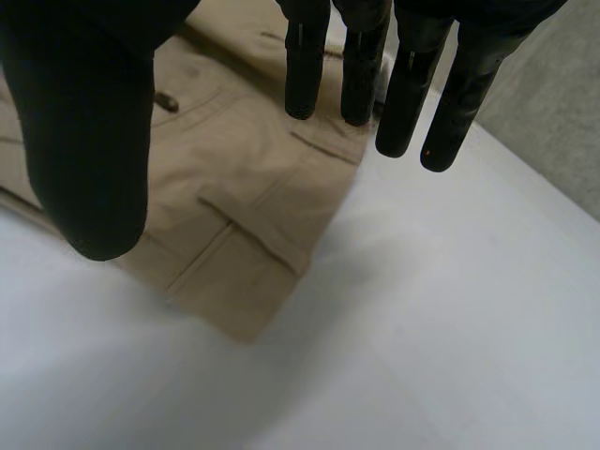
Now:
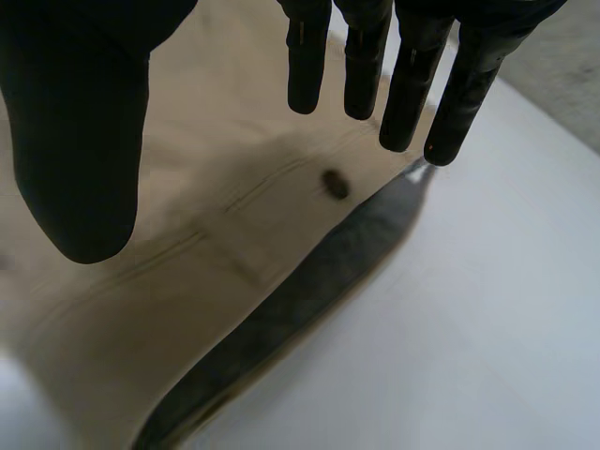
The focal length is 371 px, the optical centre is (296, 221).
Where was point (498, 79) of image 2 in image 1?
[525, 164]
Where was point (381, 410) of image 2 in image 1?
out of view
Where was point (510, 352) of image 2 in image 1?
out of view
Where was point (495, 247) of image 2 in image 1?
[551, 385]
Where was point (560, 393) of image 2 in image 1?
out of view
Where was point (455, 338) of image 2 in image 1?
out of view
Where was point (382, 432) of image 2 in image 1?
out of view
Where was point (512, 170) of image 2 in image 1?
[555, 272]
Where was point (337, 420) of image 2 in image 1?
out of view
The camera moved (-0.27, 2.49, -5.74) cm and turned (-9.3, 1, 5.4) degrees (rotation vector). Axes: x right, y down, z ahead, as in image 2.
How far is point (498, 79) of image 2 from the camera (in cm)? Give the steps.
Match in image 1: (525, 164)
Lens distortion: small
With the camera's turn undone = (525, 164) rotated by (9.3, -1, -5.4) degrees = (517, 79)
Shift in x = 517 - 498 = 19 px
Pixels from centre = 517 - 296 = 221 px
Depth = (focal length · move right - pixels from centre · move ahead) / shift = (371 · (-0.27) - 221 · (-5.74)) / 19 = (-100.17 - (-1268.54)) / 19 = 1168.37 / 19 = 61.5 cm
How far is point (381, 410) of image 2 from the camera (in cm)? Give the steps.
Match in image 1: out of view, so can't triangulate
Depth ≈ 16.9 cm
